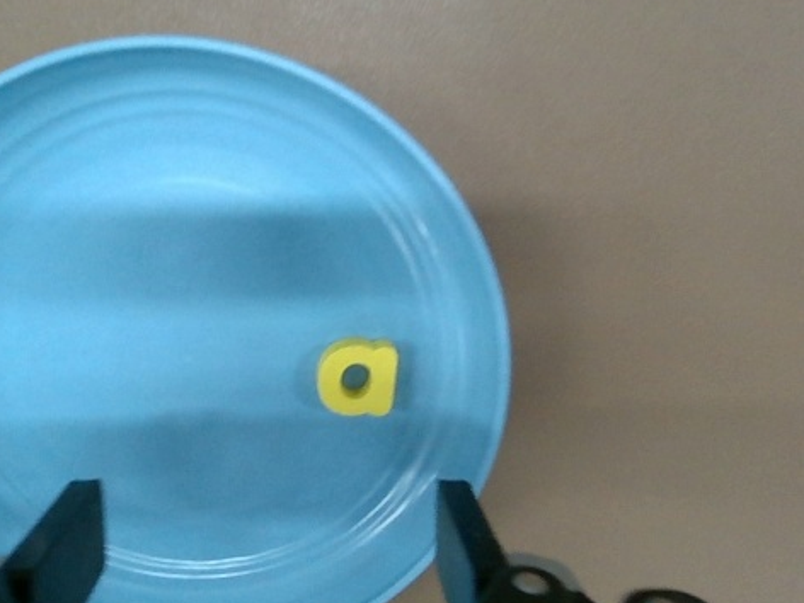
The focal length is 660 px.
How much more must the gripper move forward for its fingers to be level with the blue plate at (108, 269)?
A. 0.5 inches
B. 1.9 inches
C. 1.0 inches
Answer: B.
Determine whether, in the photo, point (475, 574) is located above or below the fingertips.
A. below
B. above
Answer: A.
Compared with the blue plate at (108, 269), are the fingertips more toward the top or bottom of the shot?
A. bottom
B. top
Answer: A.
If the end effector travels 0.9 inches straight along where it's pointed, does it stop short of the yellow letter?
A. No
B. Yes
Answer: B.
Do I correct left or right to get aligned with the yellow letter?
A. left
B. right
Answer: B.
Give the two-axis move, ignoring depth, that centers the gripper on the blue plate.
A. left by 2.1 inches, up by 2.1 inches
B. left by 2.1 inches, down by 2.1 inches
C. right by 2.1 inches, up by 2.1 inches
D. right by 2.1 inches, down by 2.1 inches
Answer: A.
